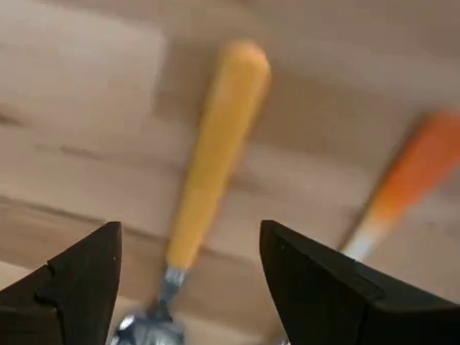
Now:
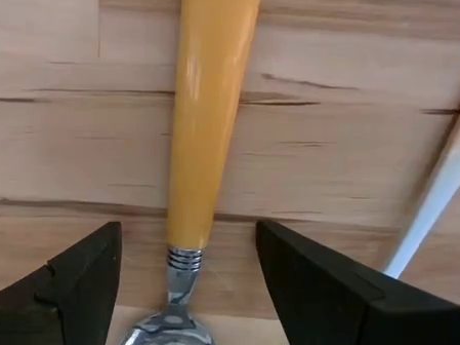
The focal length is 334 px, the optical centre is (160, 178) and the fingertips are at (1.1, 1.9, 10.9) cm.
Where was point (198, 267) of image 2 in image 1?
[182, 280]
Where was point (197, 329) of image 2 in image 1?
[173, 323]
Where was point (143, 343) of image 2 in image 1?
[135, 325]
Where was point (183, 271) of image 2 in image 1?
[172, 281]
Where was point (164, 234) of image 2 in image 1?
[163, 254]
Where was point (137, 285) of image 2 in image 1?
[136, 285]
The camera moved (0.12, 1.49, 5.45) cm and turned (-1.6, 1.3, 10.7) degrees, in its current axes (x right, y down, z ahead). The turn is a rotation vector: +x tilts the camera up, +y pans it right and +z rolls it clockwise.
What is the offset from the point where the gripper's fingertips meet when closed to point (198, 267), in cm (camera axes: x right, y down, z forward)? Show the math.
Match in image 1: (182, 280)
Lens distortion: small, but there's too little parallax to triangulate reliably
Estimated depth ≈ 11.2 cm
Right of the camera = (x - centre x) * depth / focal length = (198 - 160) * 11.2 / 334 = 1.3 cm
Down from the camera = (y - centre y) * depth / focal length = (267 - 178) * 11.2 / 334 = 3.0 cm
Offset = (right, down, depth) - fingertips = (1.3, 3.0, 11.2) - (1.1, 1.9, 10.9) = (0.2, 1.1, 0.3) cm
Would the fingertips close on that exact spot? maybe
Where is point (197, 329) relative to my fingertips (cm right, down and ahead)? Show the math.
Match in image 1: (173, 323)
Lens distortion: small, but there's too little parallax to triangulate reliably
Estimated depth ≈ 12.7 cm
Right of the camera = (x - centre x) * depth / focal length = (197 - 160) * 12.7 / 334 = 1.4 cm
Down from the camera = (y - centre y) * depth / focal length = (329 - 178) * 12.7 / 334 = 5.7 cm
Offset = (right, down, depth) - fingertips = (1.4, 5.7, 12.7) - (1.1, 1.9, 10.9) = (0.3, 3.8, 1.8) cm
Would the fingertips close on that exact spot? no
